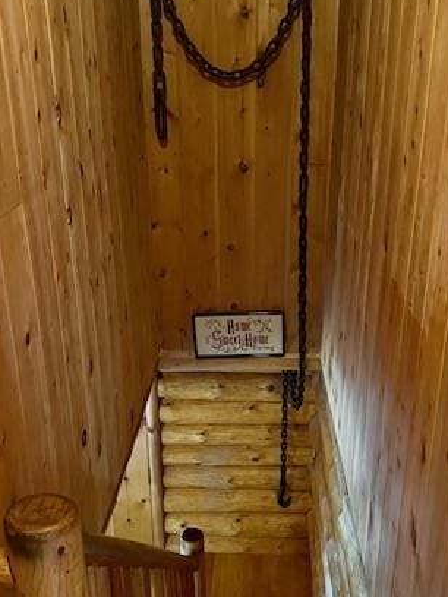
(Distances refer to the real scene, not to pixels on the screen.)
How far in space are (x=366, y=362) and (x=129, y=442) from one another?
1173 millimetres

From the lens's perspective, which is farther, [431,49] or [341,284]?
[341,284]

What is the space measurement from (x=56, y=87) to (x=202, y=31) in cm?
155

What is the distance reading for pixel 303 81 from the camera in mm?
3242

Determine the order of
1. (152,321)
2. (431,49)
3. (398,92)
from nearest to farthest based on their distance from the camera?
(431,49) < (398,92) < (152,321)

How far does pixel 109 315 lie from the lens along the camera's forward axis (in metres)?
2.57

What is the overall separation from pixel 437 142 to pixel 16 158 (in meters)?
0.94

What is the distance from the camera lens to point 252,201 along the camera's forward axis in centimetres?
351

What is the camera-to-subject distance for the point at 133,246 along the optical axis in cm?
308

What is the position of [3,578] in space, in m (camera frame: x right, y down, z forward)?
(-0.33, 0.42, 0.97)

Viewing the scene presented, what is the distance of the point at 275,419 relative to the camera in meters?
4.08

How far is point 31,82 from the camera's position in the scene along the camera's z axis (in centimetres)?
167

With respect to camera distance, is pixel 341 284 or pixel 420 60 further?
pixel 341 284

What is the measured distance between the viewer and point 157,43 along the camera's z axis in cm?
323

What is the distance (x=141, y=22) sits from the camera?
3.21 metres

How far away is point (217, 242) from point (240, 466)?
1503 millimetres

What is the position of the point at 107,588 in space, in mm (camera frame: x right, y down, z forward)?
(-257, 641, 1434)

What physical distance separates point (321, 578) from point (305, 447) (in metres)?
0.82

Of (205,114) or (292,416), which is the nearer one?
(205,114)

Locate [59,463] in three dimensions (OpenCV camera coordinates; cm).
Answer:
(-46, 46, 185)

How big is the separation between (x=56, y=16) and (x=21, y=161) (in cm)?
53

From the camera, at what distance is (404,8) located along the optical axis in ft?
5.88

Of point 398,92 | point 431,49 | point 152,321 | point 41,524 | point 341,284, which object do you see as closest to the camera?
point 41,524
